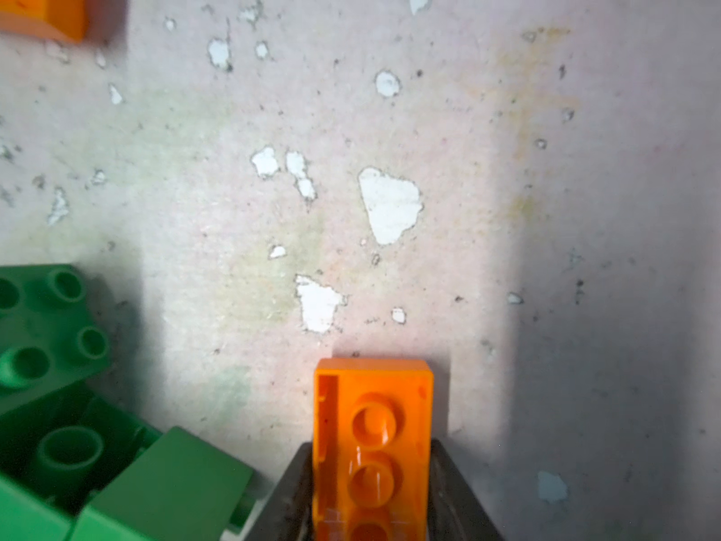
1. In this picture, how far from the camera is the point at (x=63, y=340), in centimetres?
8 centimetres
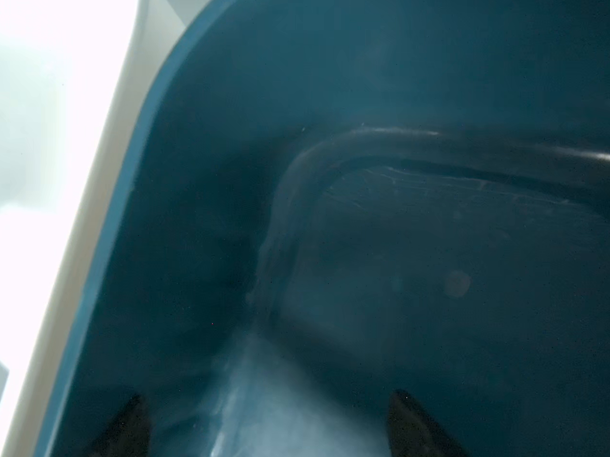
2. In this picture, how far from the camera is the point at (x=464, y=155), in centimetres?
11 centimetres
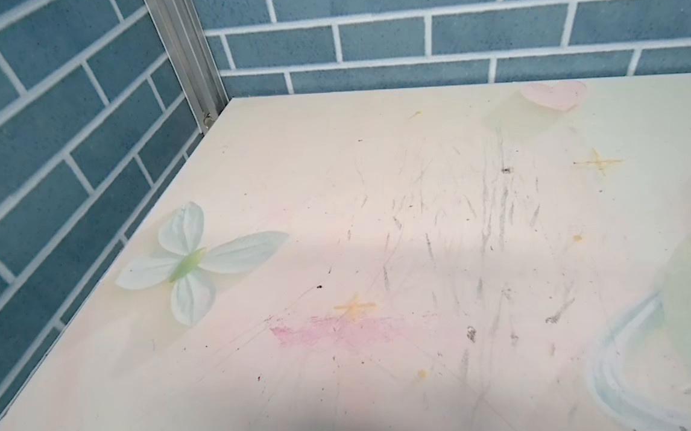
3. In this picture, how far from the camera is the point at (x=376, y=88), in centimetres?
46 centimetres
